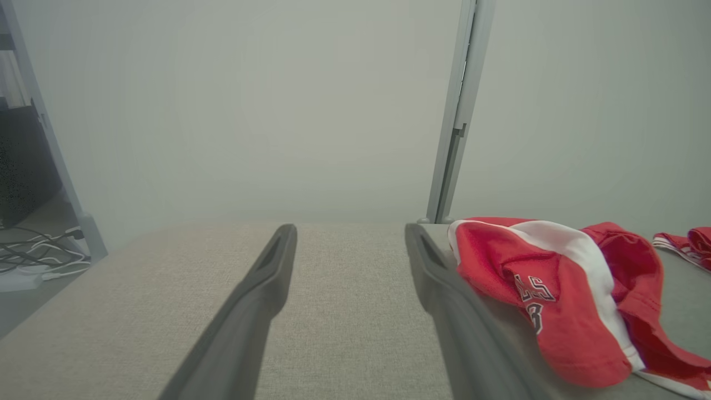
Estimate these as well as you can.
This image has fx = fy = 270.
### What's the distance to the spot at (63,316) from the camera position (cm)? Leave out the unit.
25.7

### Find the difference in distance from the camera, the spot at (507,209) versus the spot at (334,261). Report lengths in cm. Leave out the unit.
43.3

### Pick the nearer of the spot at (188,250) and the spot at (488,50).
spot at (188,250)

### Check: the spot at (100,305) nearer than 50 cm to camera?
yes

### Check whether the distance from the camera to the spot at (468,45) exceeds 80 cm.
no

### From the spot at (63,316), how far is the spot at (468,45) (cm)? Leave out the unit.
81.4

